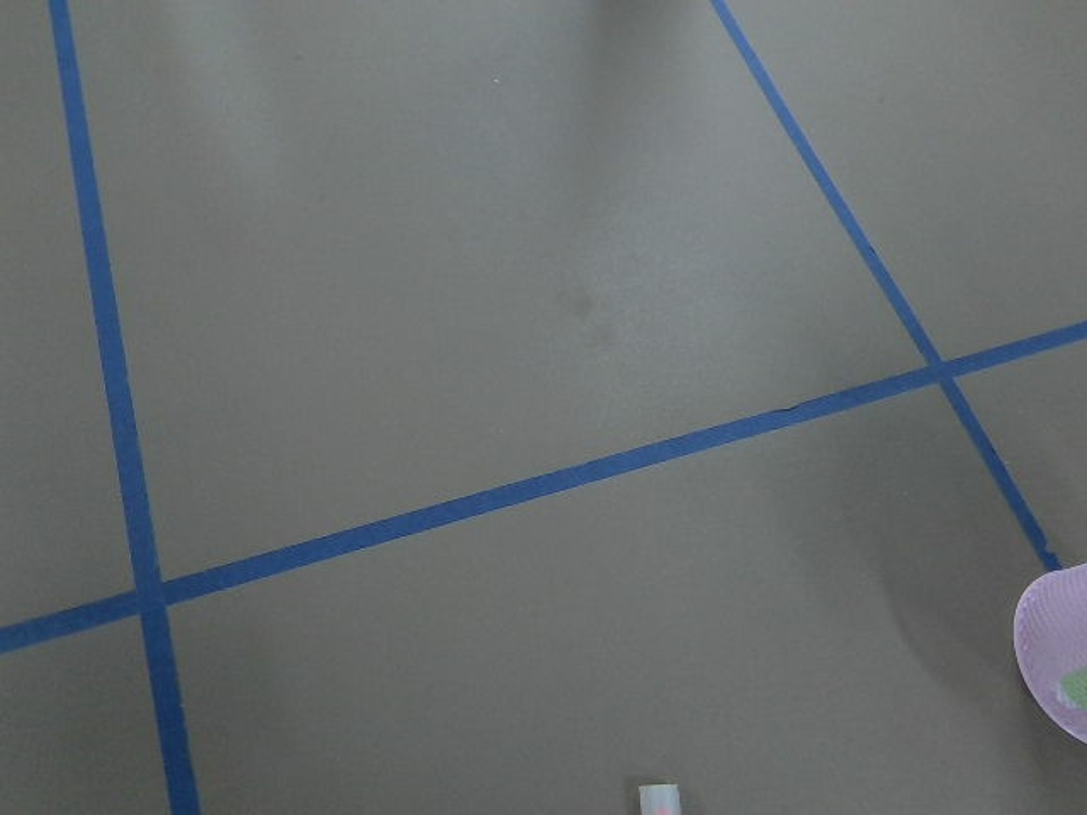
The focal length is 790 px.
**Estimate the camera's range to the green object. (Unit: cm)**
34.7

